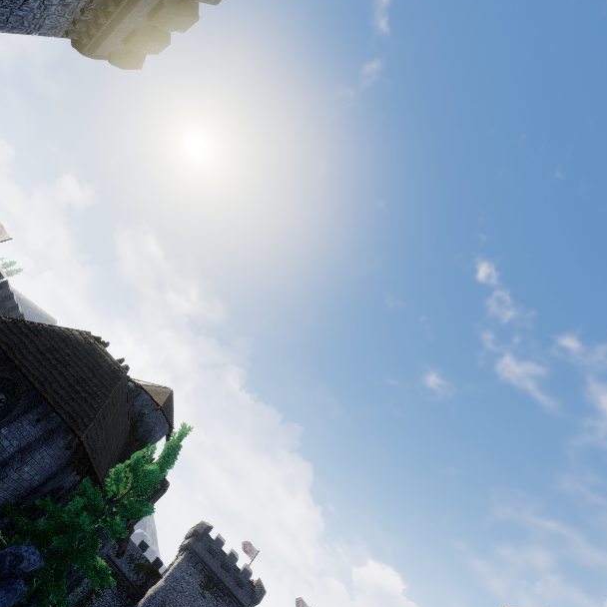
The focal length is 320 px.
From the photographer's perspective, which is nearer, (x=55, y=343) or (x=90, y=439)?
(x=90, y=439)

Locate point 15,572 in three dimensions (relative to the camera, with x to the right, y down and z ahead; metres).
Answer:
(-9.07, 8.50, 9.91)

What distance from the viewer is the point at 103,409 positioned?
13713mm

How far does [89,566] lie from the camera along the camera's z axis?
38.7ft

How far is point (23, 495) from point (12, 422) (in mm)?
3628

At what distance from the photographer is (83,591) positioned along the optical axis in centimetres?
3607

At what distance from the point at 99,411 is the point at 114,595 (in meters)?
41.3

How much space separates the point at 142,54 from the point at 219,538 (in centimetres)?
5028

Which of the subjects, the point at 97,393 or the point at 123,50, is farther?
the point at 123,50

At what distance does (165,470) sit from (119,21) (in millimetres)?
20479

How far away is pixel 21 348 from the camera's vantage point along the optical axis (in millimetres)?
13081

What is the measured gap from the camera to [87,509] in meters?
12.8

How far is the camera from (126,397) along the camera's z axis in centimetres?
1785

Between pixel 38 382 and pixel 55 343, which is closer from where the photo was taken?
pixel 38 382

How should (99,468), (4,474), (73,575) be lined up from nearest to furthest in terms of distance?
(4,474), (99,468), (73,575)

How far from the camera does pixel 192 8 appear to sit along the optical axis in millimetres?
14738

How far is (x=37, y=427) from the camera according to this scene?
11733mm

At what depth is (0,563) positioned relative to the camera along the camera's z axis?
388 inches

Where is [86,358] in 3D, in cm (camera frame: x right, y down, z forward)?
(-1013, 262, 1484)

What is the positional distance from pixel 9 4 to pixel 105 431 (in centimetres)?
1792

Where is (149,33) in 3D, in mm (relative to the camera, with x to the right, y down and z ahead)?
(-7499, -13100, 15711)

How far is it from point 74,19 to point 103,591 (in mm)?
53794

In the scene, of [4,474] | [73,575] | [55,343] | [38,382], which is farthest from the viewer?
[73,575]
